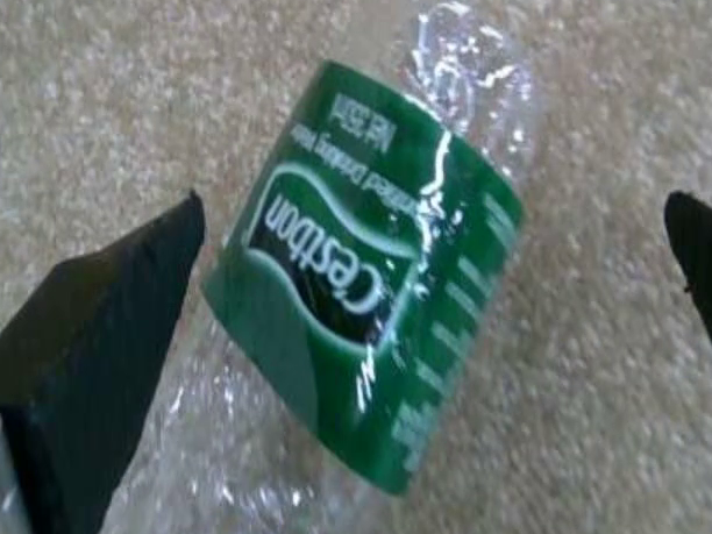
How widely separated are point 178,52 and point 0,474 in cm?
13.2

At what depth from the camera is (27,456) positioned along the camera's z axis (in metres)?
0.072

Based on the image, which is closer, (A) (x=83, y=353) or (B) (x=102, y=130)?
(A) (x=83, y=353)

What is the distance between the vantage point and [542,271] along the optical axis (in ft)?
0.504

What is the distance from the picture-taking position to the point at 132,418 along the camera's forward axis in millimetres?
95

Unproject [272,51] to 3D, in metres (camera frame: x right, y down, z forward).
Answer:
(-0.026, -0.051, 0.177)

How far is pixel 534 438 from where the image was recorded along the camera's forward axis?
0.476ft

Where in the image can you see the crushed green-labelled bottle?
(379, 264)

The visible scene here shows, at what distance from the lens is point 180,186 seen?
17.1cm

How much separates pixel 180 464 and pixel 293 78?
0.292ft

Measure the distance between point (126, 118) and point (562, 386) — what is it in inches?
5.56

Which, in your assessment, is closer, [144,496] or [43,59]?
[144,496]

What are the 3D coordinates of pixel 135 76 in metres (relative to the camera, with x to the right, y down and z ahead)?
(-0.069, -0.045, 0.180)

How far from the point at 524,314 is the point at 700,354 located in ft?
0.151

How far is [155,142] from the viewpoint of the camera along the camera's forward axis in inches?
6.86

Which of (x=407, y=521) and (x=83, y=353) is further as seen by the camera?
(x=407, y=521)

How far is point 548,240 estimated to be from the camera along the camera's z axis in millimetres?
155

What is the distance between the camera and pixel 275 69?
0.575 ft
